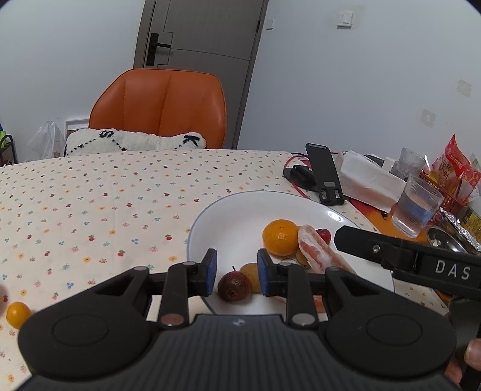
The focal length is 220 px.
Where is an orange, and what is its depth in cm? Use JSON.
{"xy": [279, 235], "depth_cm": 21.5}
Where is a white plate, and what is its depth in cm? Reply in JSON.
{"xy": [231, 226], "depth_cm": 23.3}
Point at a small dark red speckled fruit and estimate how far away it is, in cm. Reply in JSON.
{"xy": [234, 287], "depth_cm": 15.9}
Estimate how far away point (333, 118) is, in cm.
95.0
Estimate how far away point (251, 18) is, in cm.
125.7
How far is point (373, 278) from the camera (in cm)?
19.1
